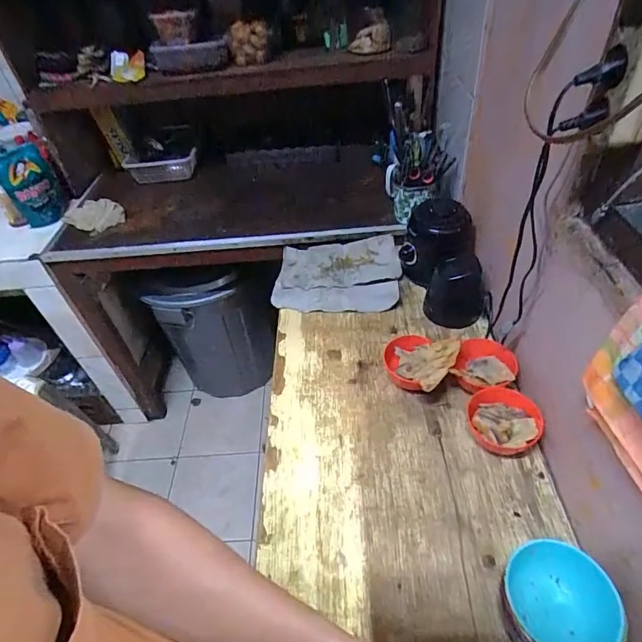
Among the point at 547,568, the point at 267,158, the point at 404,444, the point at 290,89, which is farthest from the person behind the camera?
the point at 267,158

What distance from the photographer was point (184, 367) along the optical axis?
1.728 m

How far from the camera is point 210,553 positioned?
1.142 feet

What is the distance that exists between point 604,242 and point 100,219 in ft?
4.102

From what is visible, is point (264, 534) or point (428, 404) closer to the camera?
point (264, 534)

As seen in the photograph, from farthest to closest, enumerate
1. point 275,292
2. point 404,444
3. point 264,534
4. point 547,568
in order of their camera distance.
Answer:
1. point 275,292
2. point 404,444
3. point 264,534
4. point 547,568

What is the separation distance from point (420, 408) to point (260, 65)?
3.425ft

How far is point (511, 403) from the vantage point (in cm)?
70.2

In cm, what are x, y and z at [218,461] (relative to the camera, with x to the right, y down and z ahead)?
(-36.6, 50.2, 154.4)

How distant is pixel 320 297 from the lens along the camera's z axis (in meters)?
0.975

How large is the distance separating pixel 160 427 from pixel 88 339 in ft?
1.652

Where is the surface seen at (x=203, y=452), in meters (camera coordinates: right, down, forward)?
(-0.428, 0.476, 1.564)

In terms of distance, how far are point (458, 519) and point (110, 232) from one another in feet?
3.710

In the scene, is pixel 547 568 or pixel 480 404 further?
pixel 480 404

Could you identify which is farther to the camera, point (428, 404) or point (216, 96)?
point (216, 96)

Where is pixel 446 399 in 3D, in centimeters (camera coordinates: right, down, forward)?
(22.2, 13.9, 76.3)

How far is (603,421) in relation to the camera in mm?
474

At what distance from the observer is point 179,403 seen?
1775mm

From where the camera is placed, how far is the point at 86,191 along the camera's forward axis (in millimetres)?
1365

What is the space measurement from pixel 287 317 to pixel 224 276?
20.50 inches

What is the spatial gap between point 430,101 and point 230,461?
1.299 metres

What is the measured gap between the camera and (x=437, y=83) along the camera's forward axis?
3.394 ft

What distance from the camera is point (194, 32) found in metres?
1.173
